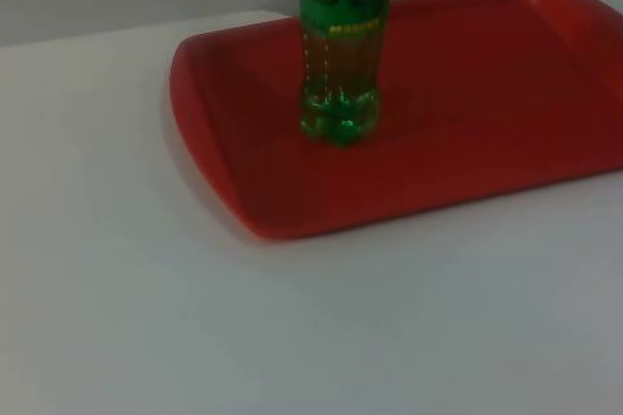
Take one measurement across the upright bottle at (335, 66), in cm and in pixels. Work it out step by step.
Real size ≈ 5.4 cm
Edges: (303, 66), (379, 66)
Apparent size = 379 - 303 = 76 px
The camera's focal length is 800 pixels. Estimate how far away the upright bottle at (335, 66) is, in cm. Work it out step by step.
Distance from the camera = focal length × real size / apparent size = 800 × 5.4 / 76 = 56.8 cm
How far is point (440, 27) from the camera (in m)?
0.721
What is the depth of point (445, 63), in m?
0.686
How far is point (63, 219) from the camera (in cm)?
57.4
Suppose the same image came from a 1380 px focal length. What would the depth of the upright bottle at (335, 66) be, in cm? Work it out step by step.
Distance from the camera = focal length × real size / apparent size = 1380 × 5.4 / 76 = 98.1 cm
